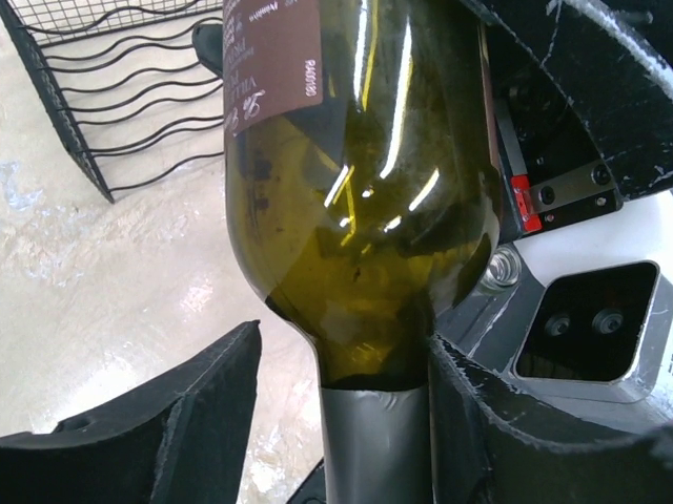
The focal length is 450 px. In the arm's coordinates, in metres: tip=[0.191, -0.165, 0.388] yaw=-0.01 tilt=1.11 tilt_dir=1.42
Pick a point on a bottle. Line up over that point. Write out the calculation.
Bottle: pixel (365, 189)
Going straight down, the gripper lands at: (337, 329)
Gap right in the image: about -0.008 m (as if seen from straight overhead; perspective puts the point's pixel right of the landing spot)
Gap up in the image: about 0.026 m
Image right, in the arm's axes = (cos(yaw), sin(yaw)) = (cos(-0.01), sin(-0.01)) = (1.000, -0.010)
Image up, in the arm's axes = (-sin(yaw), cos(yaw)) = (0.010, 1.000)
Move = gap right * image right + gap up * image up = -0.008 * (1.000, -0.010) + 0.026 * (0.010, 1.000) = (-0.008, 0.026) m
New position = tip + move = (0.191, -0.165) + (-0.008, 0.026) = (0.183, -0.139) m
Length of the move = sqrt((-0.008)^2 + 0.026^2) = 0.027 m
Lined up before the move (within 0.02 m)? 0.027 >= 0.02, so no
